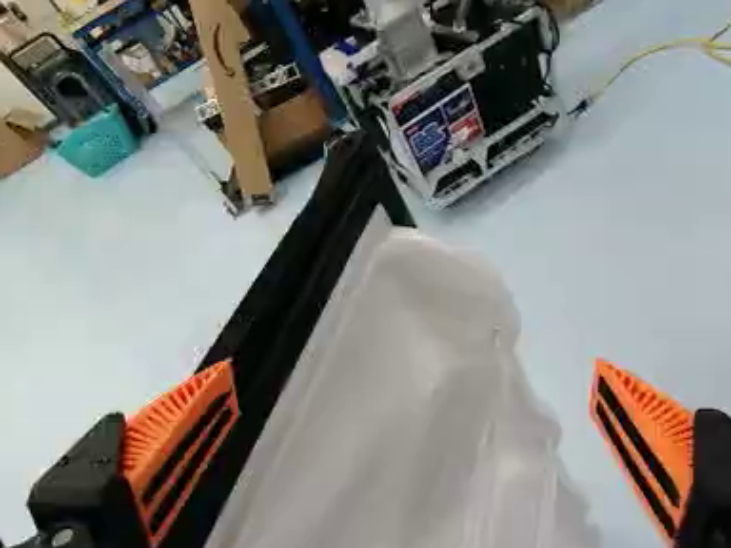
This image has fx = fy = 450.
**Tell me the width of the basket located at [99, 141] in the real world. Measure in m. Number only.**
0.487

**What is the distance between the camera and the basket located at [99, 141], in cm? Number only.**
342.9

